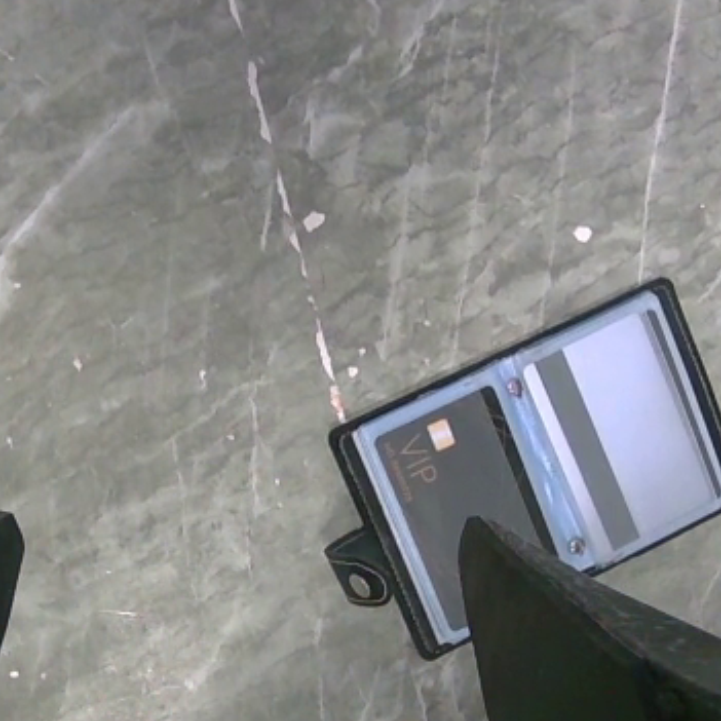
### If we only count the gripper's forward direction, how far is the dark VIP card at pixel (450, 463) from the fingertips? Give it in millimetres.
approx. 115 mm

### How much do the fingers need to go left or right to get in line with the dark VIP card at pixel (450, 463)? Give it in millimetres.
right 68 mm

